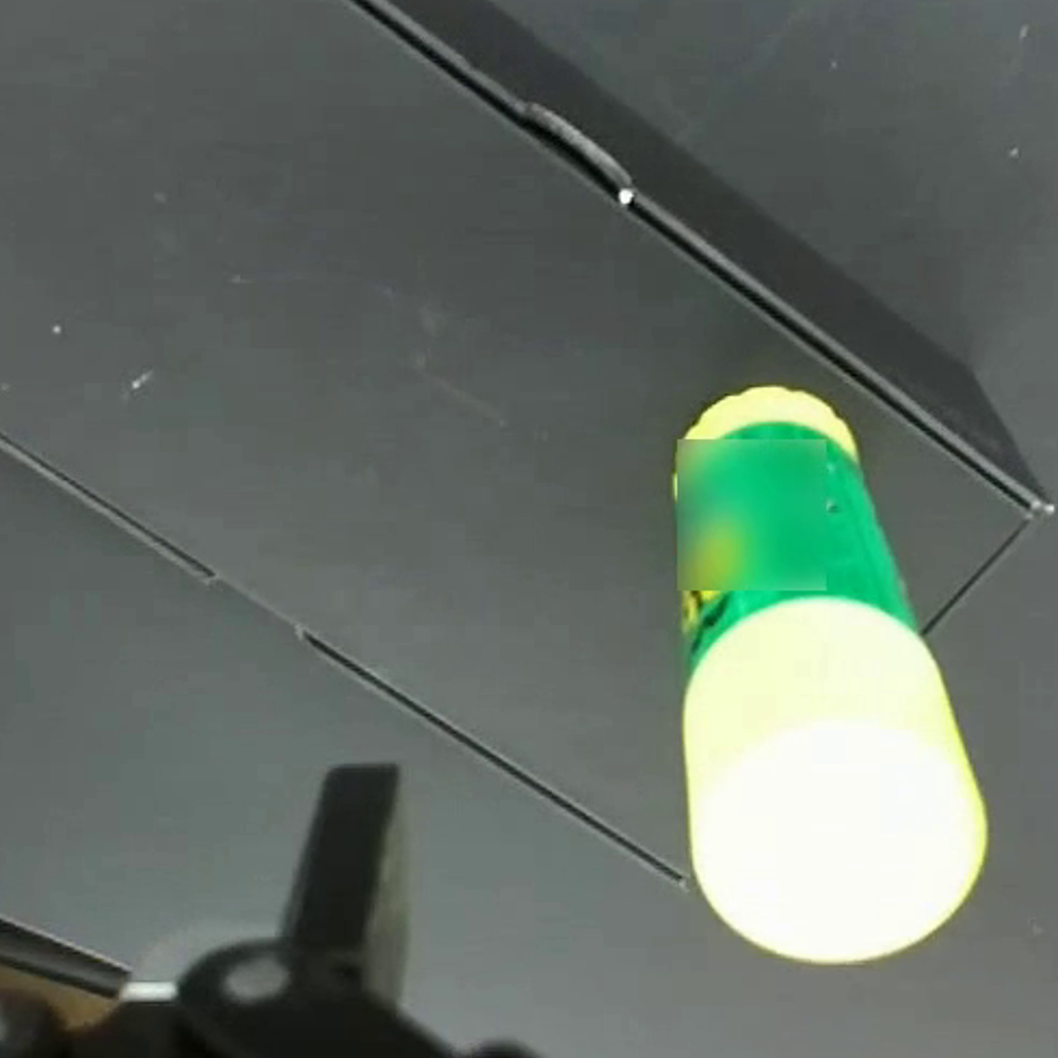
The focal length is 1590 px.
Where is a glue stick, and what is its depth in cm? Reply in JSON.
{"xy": [838, 812], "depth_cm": 15.7}
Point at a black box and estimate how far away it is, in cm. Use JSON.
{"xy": [269, 245], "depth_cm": 25.3}
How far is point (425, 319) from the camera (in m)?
0.257
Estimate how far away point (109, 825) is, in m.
0.403
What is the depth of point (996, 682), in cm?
36.6
